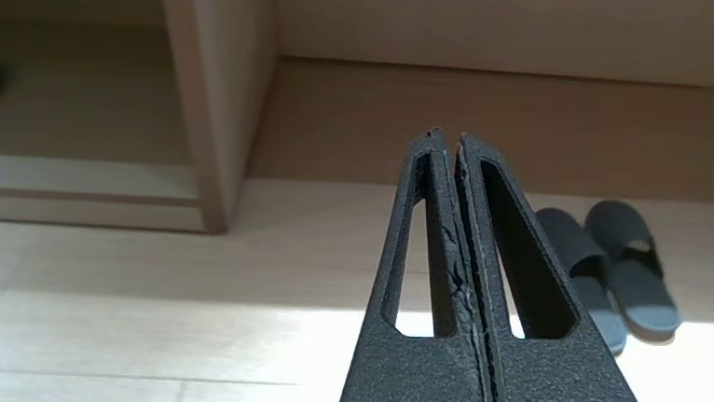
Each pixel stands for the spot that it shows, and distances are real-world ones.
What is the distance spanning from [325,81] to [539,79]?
0.478m

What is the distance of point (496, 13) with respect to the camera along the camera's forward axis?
123.4 cm

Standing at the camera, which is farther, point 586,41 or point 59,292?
point 586,41

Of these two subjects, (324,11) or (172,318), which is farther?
(324,11)

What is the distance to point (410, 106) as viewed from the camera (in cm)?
123.4

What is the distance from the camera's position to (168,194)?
939 mm

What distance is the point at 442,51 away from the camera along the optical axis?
130.7cm

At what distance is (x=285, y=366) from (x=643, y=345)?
1.676 ft

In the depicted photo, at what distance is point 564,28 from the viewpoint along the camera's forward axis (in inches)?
49.00

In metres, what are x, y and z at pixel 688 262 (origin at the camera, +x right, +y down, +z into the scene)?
(0.551, 0.103, 0.959)

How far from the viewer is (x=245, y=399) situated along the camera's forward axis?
0.793m

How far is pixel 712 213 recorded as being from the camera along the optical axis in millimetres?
1036

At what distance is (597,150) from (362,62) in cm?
54.5

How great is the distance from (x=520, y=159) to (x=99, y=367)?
77.0 centimetres

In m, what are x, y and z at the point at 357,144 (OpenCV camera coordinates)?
(0.003, -0.109, 1.144)

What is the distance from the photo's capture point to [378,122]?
119.1 centimetres

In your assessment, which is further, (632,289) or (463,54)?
(463,54)
